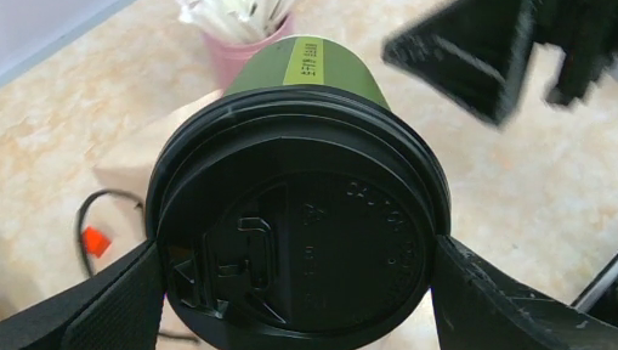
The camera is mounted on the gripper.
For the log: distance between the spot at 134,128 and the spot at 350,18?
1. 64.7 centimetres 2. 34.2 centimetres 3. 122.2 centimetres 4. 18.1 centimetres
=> 2
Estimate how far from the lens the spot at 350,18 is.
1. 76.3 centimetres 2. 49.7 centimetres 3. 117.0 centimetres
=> 1
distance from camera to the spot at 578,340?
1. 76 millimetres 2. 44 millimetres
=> 1
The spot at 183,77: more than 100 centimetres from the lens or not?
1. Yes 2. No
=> 2
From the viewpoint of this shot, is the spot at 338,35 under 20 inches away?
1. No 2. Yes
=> 1
